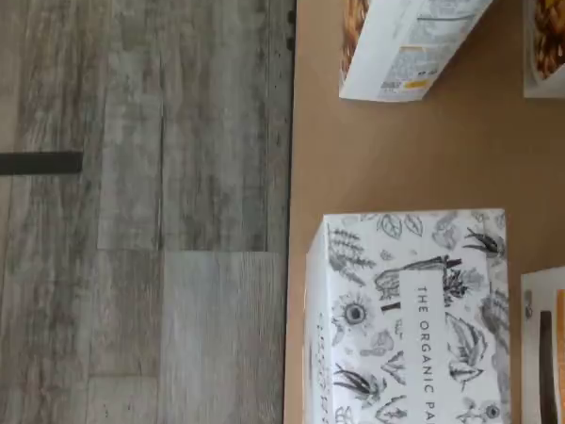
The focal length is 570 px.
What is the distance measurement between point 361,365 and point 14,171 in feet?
1.23

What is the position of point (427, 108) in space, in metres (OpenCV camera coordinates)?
(0.100, -0.071, 0.394)

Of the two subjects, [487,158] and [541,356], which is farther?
[487,158]

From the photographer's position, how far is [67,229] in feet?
1.49

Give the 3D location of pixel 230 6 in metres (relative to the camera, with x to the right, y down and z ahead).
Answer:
(-0.044, -0.175, 0.489)

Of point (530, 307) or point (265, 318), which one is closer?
point (530, 307)

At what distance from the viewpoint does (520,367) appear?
36.6cm

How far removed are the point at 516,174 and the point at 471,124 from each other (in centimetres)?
4.5

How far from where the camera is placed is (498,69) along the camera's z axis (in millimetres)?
399

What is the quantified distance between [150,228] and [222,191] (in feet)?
0.21

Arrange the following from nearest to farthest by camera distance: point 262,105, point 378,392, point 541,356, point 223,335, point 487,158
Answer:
point 378,392 → point 541,356 → point 487,158 → point 223,335 → point 262,105

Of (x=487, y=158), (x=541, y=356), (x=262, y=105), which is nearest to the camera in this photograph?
(x=541, y=356)

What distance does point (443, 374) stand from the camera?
7.29 inches

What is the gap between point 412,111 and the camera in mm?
394

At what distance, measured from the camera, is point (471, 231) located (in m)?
0.20

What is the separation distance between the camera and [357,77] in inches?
13.98

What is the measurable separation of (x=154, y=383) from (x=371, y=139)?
245 millimetres

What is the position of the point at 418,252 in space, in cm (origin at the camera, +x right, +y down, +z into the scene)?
(4.7, 1.4, 19.6)

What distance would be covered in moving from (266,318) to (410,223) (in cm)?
26.6

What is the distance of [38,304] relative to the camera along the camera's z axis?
44.6cm

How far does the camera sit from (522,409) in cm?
36.2

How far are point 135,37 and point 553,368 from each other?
0.40 m

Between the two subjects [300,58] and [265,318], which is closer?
[300,58]
